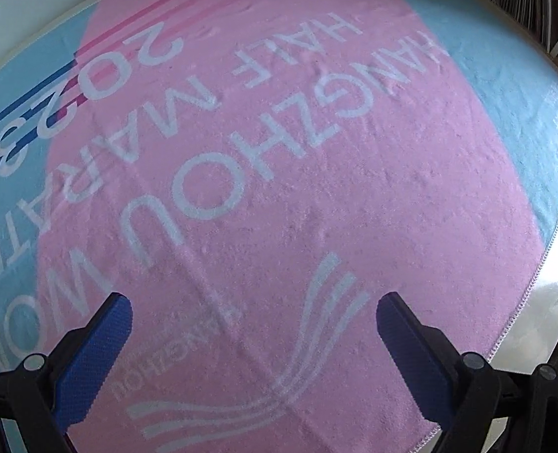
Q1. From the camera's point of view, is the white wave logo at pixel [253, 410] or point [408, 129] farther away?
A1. Point [408, 129]

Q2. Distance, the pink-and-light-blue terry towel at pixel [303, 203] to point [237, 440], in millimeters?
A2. 154 mm

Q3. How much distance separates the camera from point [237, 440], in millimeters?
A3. 149 mm

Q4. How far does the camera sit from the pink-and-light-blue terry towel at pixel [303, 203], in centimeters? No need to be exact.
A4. 20 cm

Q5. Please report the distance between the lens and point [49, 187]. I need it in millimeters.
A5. 193 mm

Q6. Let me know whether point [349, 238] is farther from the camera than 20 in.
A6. No

